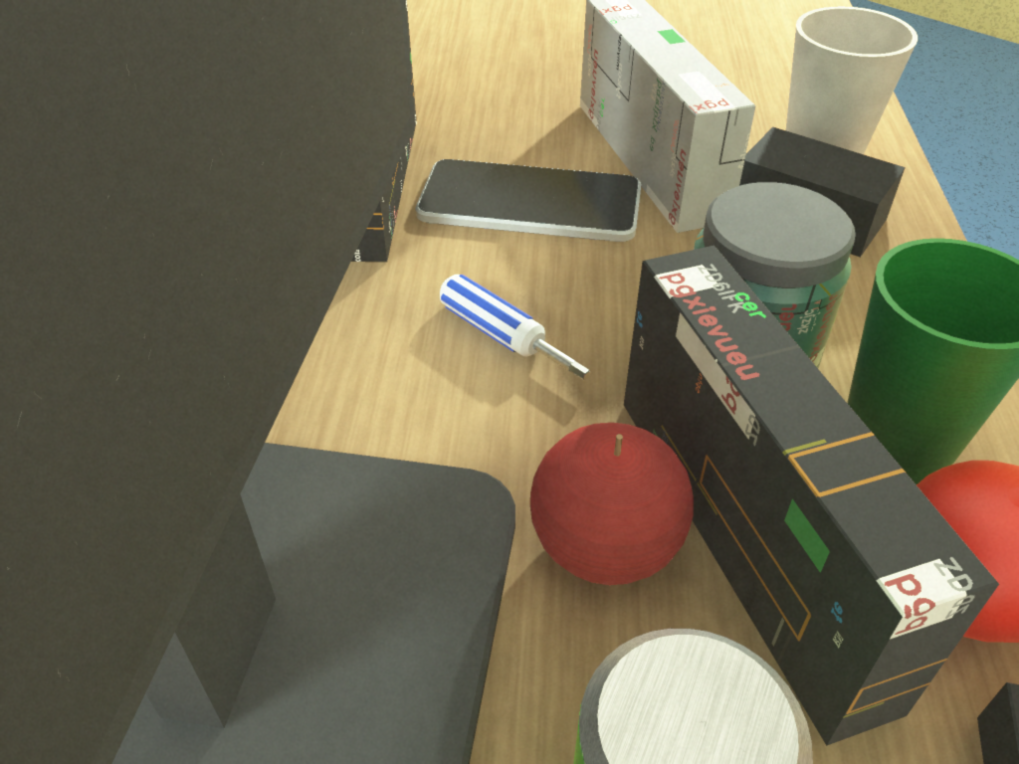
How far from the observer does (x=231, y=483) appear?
286 mm

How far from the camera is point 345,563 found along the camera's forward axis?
0.379 metres

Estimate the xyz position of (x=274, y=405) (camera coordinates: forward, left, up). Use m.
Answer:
(0.315, 0.083, -0.008)

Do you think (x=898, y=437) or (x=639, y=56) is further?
(x=639, y=56)

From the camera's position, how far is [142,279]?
8.61 inches

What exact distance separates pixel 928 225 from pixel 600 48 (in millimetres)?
248

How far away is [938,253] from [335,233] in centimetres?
25.9

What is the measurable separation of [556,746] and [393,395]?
0.653 feet

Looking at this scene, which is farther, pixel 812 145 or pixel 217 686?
pixel 812 145

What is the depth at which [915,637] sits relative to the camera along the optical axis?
28.4 centimetres

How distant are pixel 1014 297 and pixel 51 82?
369 millimetres

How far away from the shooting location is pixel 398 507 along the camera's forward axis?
40.0cm

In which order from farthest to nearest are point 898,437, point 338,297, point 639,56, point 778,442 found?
point 639,56 → point 338,297 → point 898,437 → point 778,442

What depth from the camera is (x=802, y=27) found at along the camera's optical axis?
0.584 m

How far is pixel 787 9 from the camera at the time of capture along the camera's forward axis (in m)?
0.812

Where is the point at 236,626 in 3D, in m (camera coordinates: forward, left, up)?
(0.329, 0.100, -0.090)

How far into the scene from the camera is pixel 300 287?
326 mm
